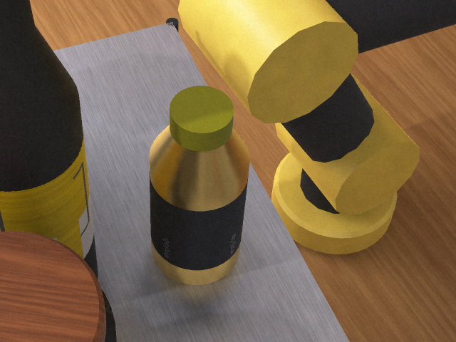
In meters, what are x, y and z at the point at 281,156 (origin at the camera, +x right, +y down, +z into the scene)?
(0.055, -0.015, 0.945)

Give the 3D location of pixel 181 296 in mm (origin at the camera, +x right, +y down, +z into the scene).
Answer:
(-25, 68, 493)

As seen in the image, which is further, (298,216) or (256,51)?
(298,216)

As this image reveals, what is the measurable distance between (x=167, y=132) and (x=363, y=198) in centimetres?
41.1

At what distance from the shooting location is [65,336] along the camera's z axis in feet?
1.106

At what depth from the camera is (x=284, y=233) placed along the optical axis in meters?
0.522

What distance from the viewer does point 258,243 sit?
0.517 m

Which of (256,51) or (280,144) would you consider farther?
(280,144)

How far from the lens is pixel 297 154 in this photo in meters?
0.827

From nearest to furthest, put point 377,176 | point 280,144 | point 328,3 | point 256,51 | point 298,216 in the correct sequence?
point 256,51
point 328,3
point 377,176
point 298,216
point 280,144

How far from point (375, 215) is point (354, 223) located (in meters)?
0.023

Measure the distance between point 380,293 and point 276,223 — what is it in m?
0.351

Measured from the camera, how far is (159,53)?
609 millimetres

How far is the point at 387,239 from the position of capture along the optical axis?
2.910 feet

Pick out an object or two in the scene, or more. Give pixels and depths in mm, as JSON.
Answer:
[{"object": "bottle", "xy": [198, 188], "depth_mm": 434}]

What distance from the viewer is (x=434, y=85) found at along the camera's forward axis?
1023mm

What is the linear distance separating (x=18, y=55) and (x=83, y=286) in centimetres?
9.2

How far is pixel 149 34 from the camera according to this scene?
620mm
